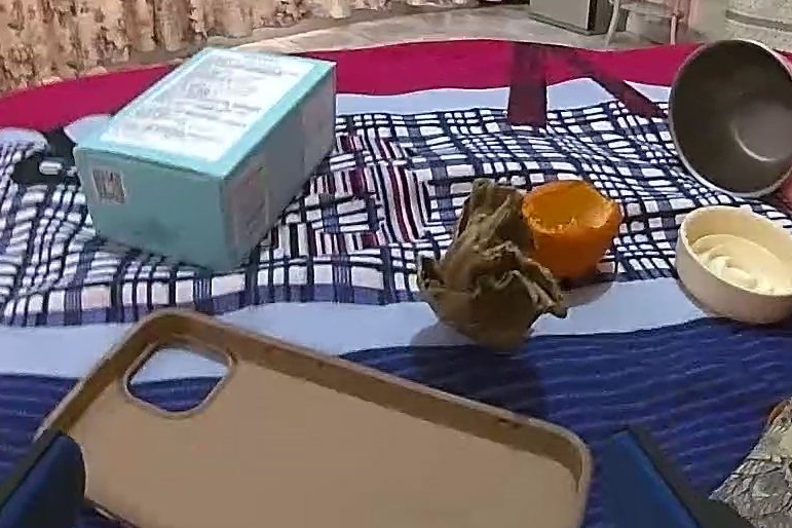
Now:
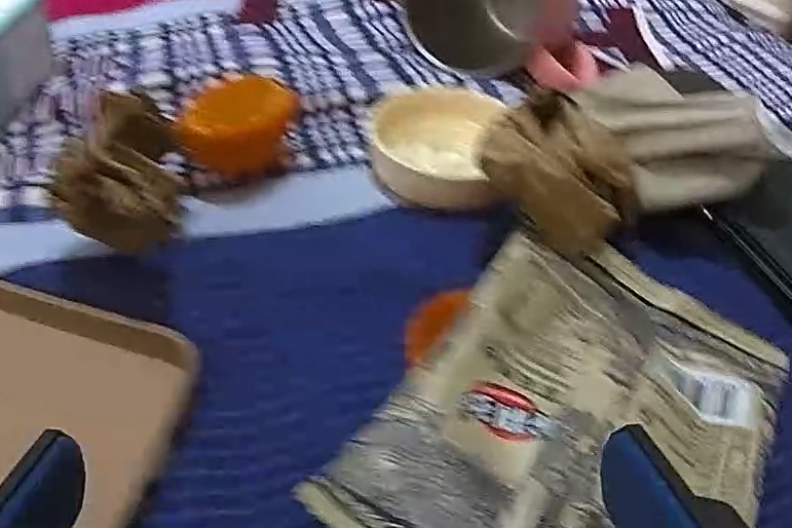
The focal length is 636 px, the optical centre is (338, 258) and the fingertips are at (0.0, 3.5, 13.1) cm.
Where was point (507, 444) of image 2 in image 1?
out of view
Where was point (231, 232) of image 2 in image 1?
[573, 333]
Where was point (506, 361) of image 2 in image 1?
out of view
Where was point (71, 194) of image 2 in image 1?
[462, 283]
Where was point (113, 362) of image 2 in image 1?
[494, 458]
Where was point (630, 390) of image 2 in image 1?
out of view
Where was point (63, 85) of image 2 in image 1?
[352, 164]
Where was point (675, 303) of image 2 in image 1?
out of view
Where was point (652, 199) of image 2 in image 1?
out of view
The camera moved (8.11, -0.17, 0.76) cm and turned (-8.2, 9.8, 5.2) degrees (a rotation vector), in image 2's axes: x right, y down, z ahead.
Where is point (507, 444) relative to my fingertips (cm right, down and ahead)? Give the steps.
Match in image 1: out of view, so can't triangulate
Depth by eye ≈ 13.0 cm
Right of the camera ≈ 3.7 cm
Down from the camera ≈ 4.0 cm
Offset = (right, down, depth) − fingertips = (3.7, 4.0, 13.0) − (0.0, 3.5, 13.1) = (3.7, 0.5, -0.1) cm
Between the fingers? maybe
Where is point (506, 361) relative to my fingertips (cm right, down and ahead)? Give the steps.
Match in image 1: out of view, so can't triangulate
Depth by eye ≈ 14.7 cm
Right of the camera ≈ 4.0 cm
Down from the camera ≈ 2.5 cm
Offset = (right, down, depth) − fingertips = (4.0, 2.5, 14.7) − (0.0, 3.5, 13.1) = (4.0, -1.0, 1.6) cm
Between the fingers? no
